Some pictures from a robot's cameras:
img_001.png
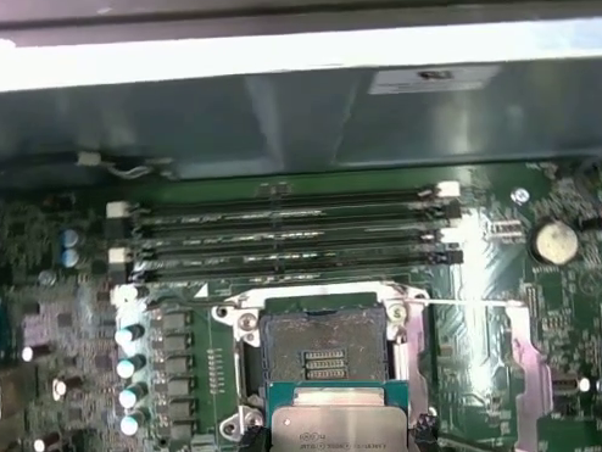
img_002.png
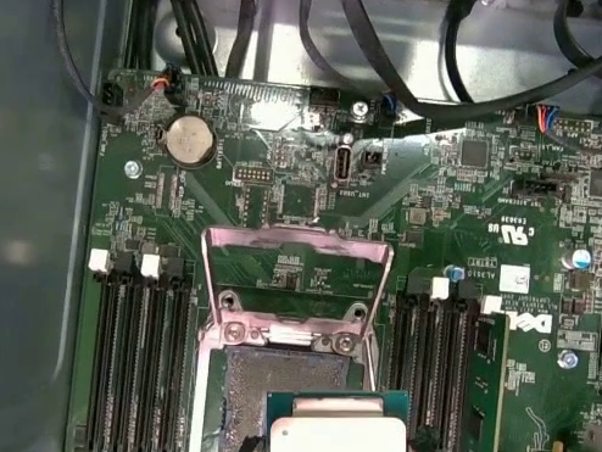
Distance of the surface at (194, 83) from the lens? 8.5 inches.
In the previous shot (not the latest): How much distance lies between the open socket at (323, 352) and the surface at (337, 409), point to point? 3.0 inches.
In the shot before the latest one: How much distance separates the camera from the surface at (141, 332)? 9.0 inches.
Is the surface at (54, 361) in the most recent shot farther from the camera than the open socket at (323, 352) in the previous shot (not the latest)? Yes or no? No.
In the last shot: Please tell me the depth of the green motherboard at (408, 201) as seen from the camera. 8.3 inches.
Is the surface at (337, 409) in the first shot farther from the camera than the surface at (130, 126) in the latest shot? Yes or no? No.
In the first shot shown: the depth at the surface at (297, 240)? 9.0 inches.
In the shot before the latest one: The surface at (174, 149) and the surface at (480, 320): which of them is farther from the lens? The surface at (480, 320).
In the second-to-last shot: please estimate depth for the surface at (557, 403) 8.9 inches.
